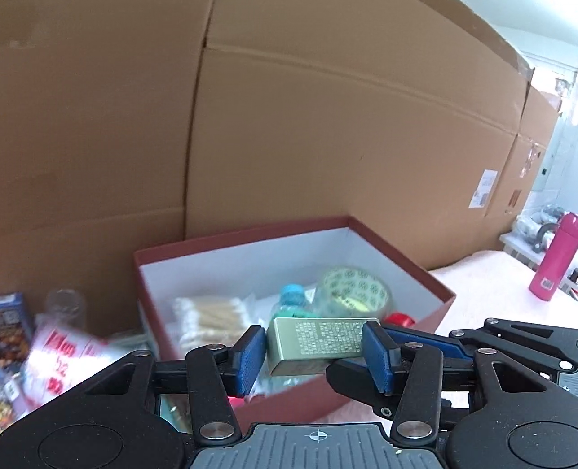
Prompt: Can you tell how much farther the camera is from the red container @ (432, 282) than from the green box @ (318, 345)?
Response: About 0.212 m

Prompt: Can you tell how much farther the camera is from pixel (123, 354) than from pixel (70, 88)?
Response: About 0.040 m

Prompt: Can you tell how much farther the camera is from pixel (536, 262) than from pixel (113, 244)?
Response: About 0.439 m

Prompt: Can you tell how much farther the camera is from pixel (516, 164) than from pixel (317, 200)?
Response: About 0.254 m

